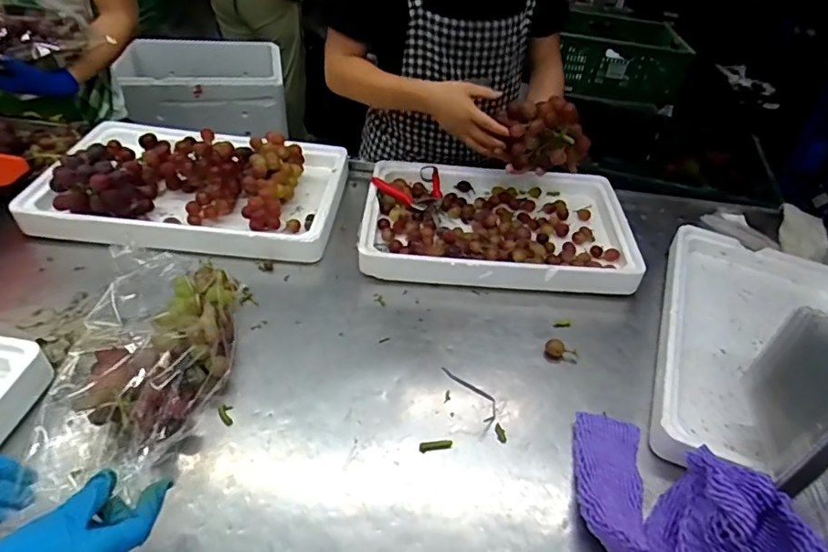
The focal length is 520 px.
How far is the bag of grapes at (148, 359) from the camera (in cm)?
62.8
